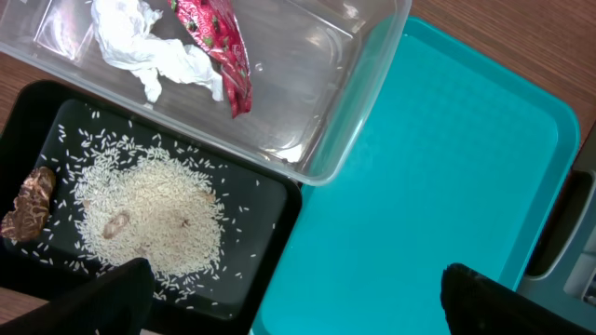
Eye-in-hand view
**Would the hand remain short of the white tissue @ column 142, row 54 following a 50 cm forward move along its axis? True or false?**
False

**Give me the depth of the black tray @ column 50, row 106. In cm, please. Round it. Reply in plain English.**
From the lens, the black tray @ column 50, row 106 is about 29 cm away.

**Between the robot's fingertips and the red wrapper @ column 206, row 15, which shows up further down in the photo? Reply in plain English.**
In the photo, the robot's fingertips appear further down.

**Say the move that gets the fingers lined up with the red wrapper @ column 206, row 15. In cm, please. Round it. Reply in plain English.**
In its own frame, the gripper should go toward the red wrapper @ column 206, row 15 by 9 cm left and 8 cm up.

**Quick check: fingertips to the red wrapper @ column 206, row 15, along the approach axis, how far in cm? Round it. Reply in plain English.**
Moving straight along its axis, the tool tip reaches the level of the red wrapper @ column 206, row 15 after 24 cm.

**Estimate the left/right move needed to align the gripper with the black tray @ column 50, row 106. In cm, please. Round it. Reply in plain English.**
For the fingers to line up with the black tray @ column 50, row 106, the hand should shift 24 cm left.

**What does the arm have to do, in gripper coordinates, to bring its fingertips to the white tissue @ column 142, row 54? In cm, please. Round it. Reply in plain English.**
The TCP reaches the white tissue @ column 142, row 54 after a tool-frame translation of 14 cm left, 5 cm up and 22 cm forward.

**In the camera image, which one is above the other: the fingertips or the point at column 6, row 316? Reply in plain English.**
The fingertips appear above the point at column 6, row 316 in the camera image.

